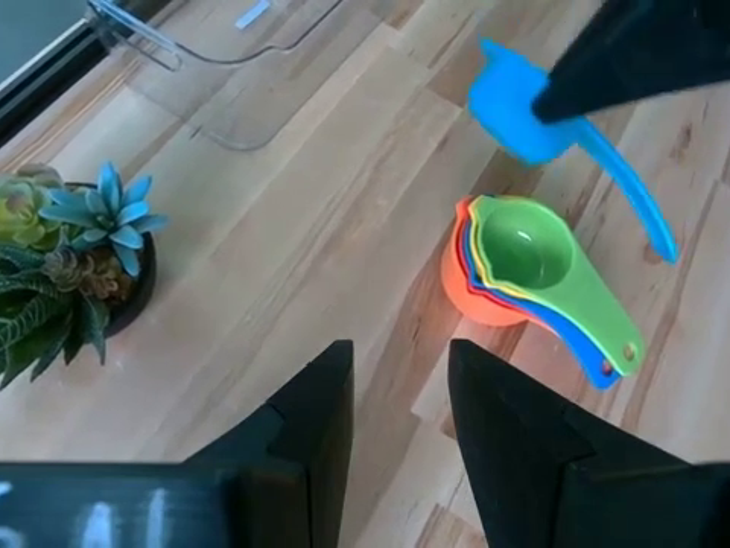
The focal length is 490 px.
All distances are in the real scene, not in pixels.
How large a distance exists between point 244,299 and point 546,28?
15.56 inches

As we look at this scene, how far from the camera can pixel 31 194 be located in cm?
27.8

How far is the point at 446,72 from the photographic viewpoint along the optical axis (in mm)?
449

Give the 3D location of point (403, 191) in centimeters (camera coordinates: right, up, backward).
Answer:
(3.1, 6.7, -39.8)

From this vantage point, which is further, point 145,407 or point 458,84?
point 458,84

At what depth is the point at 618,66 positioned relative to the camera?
19.1cm

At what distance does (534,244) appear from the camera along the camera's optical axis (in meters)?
0.336

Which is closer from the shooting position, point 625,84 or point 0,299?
point 625,84

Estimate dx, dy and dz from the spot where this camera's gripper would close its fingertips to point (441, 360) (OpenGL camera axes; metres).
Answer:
(0.045, -0.041, -0.241)

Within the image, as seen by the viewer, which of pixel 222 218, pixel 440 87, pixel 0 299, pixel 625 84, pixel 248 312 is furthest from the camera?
pixel 440 87

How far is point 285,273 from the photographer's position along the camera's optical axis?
0.361m

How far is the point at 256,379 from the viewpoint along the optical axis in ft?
1.086

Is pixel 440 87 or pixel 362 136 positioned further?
pixel 440 87

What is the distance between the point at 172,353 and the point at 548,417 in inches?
12.07

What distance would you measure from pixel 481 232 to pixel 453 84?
194 mm

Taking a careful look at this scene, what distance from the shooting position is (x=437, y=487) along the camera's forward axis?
319 mm

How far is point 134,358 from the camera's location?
0.327 m

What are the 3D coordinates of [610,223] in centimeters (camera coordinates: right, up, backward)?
(20.4, 4.2, -40.9)

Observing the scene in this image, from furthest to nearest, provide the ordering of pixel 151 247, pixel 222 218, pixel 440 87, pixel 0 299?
pixel 440 87 → pixel 222 218 → pixel 151 247 → pixel 0 299

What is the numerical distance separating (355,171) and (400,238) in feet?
0.224

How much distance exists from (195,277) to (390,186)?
0.544ft

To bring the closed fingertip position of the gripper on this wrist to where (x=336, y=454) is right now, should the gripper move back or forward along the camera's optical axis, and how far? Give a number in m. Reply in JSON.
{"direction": "back", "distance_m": 0.034}

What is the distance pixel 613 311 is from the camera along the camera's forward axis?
31.0 centimetres

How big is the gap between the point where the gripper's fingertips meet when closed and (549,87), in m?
0.157

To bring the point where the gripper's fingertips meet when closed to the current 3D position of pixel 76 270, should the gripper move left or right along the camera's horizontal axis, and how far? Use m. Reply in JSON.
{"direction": "left", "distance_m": 0.152}

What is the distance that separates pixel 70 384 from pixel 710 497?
0.359 metres

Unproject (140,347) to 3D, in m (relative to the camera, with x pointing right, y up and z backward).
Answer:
(-0.152, -0.050, -0.330)
